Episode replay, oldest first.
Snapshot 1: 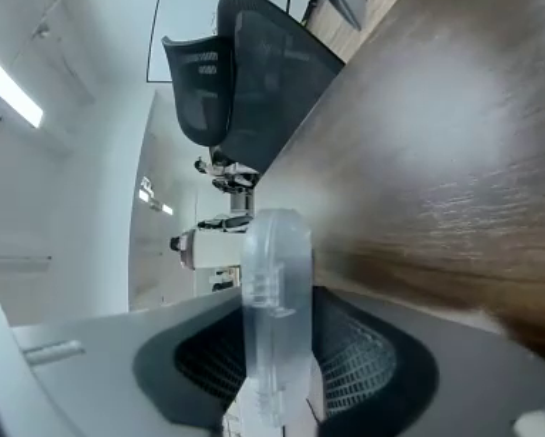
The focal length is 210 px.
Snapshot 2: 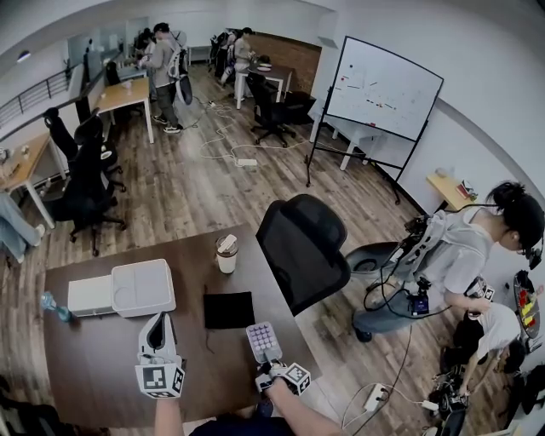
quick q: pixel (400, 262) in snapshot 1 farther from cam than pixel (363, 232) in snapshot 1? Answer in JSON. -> {"estimate": false}
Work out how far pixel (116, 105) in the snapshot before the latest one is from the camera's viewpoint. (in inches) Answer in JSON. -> {"estimate_in": 103.1}
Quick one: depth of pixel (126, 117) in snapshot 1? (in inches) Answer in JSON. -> {"estimate_in": 104.4}
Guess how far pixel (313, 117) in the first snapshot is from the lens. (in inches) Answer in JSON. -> {"estimate_in": 8.4}
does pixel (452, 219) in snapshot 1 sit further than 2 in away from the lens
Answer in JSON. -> {"estimate": true}
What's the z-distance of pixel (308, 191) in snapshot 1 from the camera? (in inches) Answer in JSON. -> {"estimate_in": 9.5}
